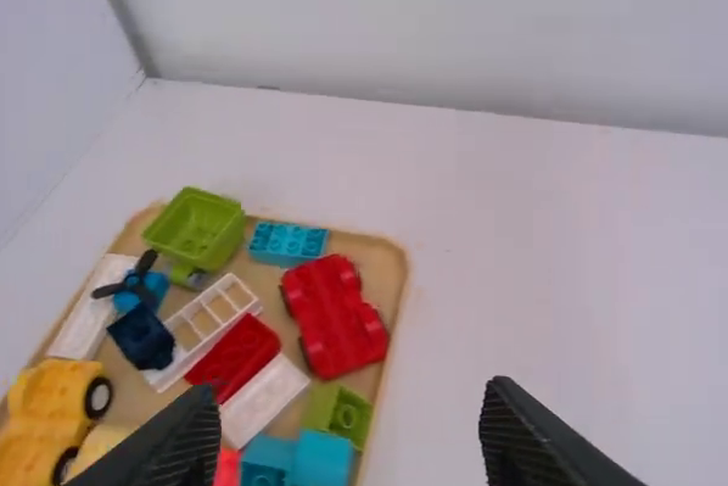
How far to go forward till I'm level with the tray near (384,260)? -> Approx. 0.280 m
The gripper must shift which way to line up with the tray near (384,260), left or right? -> Right
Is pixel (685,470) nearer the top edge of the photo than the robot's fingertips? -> No
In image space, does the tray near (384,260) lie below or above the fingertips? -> Above
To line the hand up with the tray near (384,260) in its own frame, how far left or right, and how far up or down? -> 0.029 m to the right, 0.124 m down
